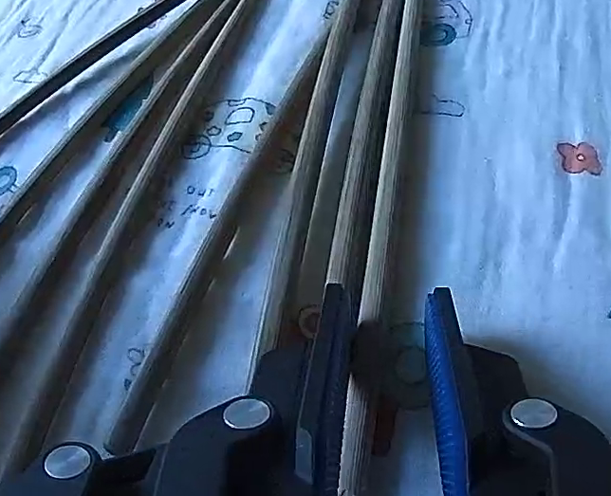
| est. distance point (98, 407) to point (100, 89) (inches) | 5 |
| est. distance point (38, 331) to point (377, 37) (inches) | 6 |
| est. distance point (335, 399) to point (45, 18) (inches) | 10 |
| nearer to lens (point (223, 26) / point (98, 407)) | point (98, 407) |
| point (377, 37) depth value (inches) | 7 |
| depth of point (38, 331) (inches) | 6 |
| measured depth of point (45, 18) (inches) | 10 |
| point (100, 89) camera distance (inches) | 8 |
